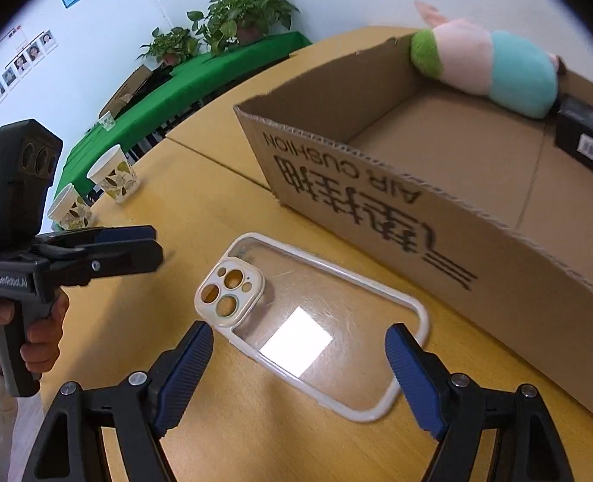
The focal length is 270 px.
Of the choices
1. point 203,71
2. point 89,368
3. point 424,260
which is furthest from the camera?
point 203,71

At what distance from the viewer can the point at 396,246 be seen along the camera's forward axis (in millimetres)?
130

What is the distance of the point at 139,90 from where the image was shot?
945 mm

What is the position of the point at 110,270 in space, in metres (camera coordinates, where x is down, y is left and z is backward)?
(0.018, 0.124, -0.145)

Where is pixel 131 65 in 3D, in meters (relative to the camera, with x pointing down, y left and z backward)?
(-1.317, 1.221, -1.372)

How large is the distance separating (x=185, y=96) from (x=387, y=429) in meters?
0.93

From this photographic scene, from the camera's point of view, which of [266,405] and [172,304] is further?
[172,304]

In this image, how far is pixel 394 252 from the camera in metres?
0.14

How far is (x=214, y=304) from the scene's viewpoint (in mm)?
173

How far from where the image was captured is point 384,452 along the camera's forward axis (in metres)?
0.10

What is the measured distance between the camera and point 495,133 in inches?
7.67

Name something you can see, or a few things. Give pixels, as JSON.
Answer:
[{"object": "clear phone case", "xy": [318, 324]}]

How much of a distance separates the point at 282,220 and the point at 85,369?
248 millimetres

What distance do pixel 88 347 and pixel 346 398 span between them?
0.825ft

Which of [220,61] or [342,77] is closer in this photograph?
[342,77]

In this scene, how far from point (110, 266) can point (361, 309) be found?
0.16m

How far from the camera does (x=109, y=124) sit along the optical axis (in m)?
0.79

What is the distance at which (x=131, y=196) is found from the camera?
1.076 ft
